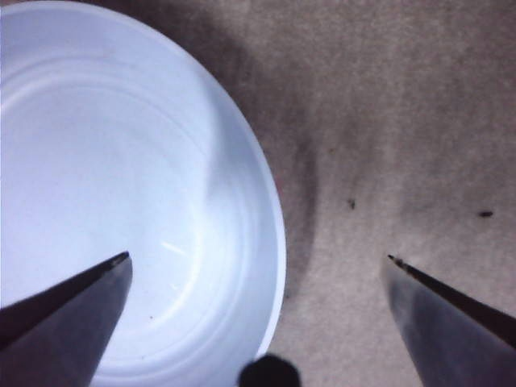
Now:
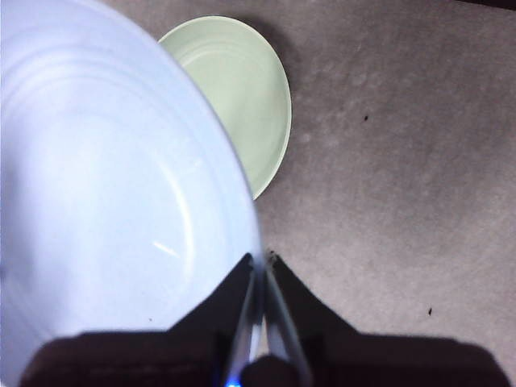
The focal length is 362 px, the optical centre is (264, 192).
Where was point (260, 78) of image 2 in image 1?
out of view
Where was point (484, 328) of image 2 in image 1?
out of view
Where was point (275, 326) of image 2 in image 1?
on the gripper
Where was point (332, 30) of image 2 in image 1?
out of view
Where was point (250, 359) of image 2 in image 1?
moved
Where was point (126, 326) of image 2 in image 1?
out of view
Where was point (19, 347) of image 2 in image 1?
out of view
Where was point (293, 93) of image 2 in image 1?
out of view
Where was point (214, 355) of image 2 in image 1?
on the gripper
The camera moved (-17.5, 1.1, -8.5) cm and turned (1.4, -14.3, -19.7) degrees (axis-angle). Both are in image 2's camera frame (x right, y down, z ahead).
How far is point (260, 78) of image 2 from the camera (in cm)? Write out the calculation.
Same point in image 1: out of view, so can't triangulate
Depth by eye ≈ 35.1 cm
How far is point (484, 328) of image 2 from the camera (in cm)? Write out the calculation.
Same point in image 1: out of view, so can't triangulate
Depth by eye ≈ 27.5 cm
